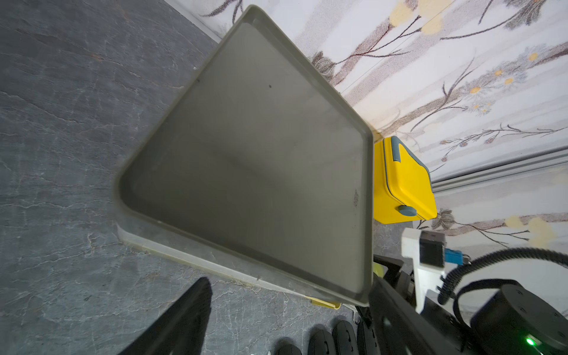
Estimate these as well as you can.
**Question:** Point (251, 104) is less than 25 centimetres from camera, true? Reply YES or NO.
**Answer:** YES

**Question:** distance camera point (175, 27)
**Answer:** 37.2 centimetres from the camera.

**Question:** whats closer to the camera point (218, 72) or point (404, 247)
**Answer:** The nearer one is point (218, 72).

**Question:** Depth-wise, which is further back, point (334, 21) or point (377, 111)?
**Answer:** Point (377, 111) is the more distant one.

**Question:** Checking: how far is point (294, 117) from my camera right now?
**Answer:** 19.0 centimetres or so.

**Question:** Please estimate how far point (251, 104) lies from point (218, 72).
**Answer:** I'd say 3.2 centimetres.

